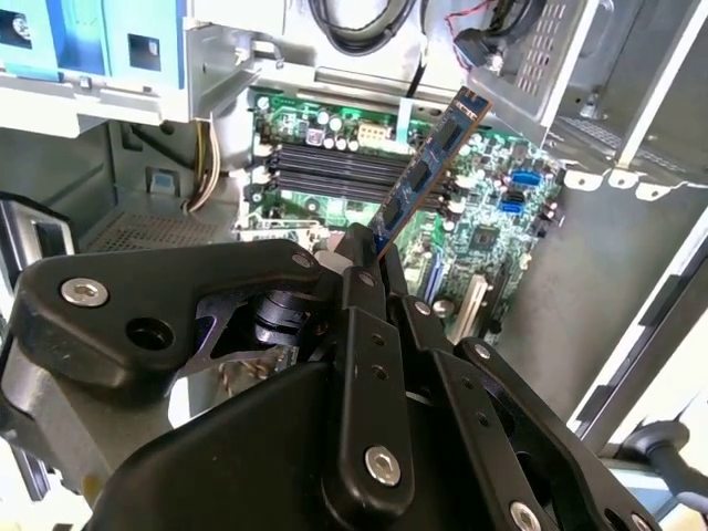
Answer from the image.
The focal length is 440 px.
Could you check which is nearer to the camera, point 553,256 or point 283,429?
point 283,429
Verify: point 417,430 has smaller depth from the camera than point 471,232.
yes
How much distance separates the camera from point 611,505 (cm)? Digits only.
8.0
